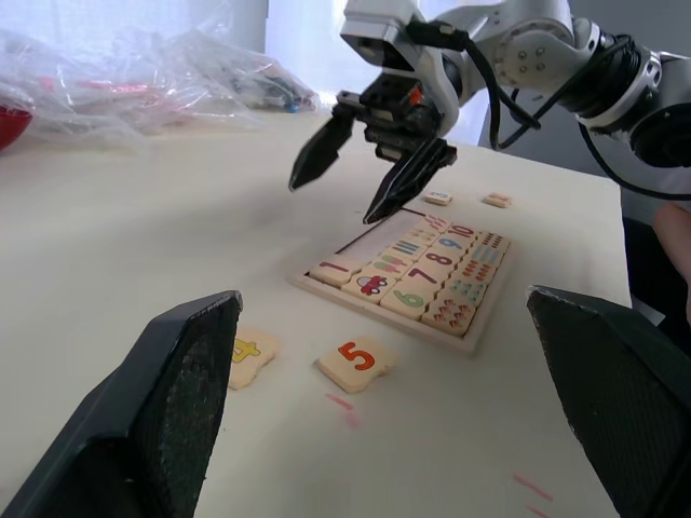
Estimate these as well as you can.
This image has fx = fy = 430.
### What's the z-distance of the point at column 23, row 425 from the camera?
Roughly 6.7 in

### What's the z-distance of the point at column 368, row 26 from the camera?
Roughly 9.9 in

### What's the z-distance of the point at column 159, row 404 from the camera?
Roughly 2.4 in

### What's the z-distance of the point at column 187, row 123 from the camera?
Roughly 23.9 in

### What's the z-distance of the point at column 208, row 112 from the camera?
Roughly 25.0 in

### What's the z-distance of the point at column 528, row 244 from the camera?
Roughly 16.5 in

